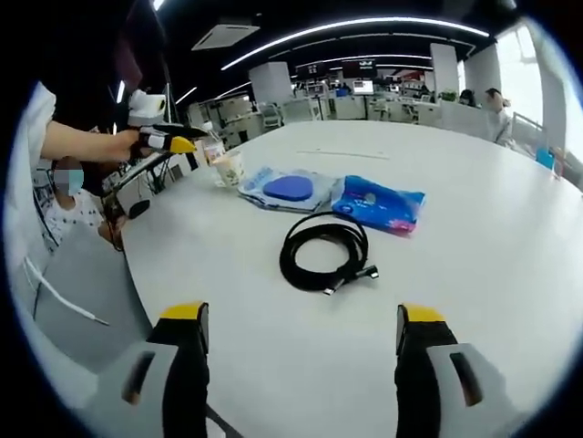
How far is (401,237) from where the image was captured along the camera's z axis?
22.8 cm

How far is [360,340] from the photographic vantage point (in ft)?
0.463

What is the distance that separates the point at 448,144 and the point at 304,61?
17.520 feet

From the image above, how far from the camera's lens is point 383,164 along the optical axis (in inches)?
16.37

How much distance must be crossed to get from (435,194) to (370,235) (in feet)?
0.573

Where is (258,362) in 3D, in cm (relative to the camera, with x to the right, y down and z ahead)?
(-3.8, 12.9, 13.8)

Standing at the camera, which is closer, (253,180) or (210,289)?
(210,289)

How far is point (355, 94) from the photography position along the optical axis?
271.6 cm

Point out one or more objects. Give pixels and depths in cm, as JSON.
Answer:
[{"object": "blue wipes pack", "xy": [378, 203], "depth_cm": 27.9}]

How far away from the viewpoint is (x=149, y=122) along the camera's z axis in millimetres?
249

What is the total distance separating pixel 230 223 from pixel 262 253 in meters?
0.115

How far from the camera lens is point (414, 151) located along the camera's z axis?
0.469 meters

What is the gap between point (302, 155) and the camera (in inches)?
21.83

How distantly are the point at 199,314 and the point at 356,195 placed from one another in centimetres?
27.1

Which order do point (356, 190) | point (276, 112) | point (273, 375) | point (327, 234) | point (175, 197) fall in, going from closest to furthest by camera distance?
point (273, 375)
point (327, 234)
point (356, 190)
point (175, 197)
point (276, 112)

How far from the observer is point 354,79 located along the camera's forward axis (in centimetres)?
255.3

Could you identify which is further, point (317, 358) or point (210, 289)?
point (210, 289)

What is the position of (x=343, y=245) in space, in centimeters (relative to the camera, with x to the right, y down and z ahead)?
(5.6, 3.1, 23.9)
